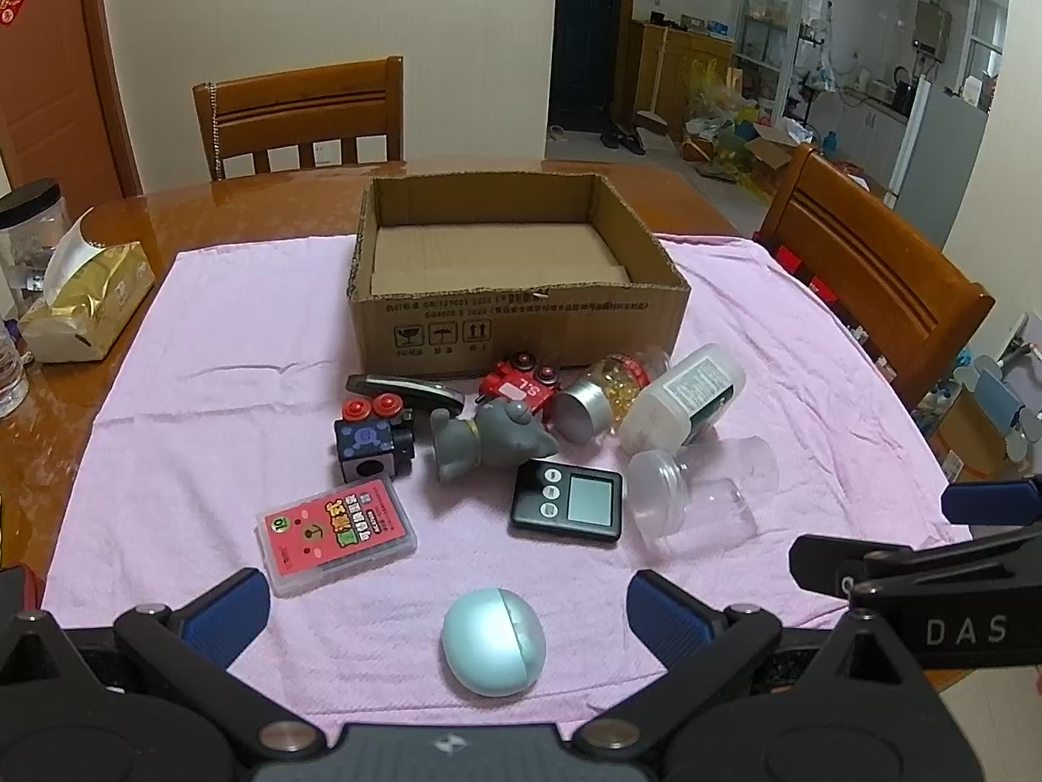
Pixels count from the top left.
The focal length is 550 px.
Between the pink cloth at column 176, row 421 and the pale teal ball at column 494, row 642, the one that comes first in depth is the pale teal ball.
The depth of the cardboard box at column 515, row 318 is 37.6cm.
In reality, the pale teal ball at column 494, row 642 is 5.2cm wide.
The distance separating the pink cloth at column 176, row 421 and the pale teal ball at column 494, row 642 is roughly 28.6cm.
